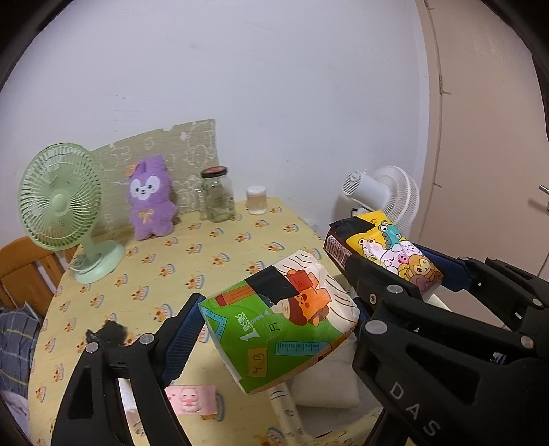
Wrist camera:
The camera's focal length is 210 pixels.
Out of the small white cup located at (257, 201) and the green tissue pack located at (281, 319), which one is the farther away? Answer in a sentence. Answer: When the small white cup located at (257, 201) and the green tissue pack located at (281, 319) are compared by camera distance, the farther is the small white cup.
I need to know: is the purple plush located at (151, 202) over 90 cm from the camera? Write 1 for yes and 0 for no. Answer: 0
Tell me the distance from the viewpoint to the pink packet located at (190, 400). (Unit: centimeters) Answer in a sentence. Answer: In this image, the depth of the pink packet located at (190, 400) is roughly 17.5 cm.
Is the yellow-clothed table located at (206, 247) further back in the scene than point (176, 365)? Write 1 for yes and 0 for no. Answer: 1
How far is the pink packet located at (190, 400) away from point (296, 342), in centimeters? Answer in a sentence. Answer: The 3D distance between the pink packet located at (190, 400) and point (296, 342) comes to 19.5 cm.
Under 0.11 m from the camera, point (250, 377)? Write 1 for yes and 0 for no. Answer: 1
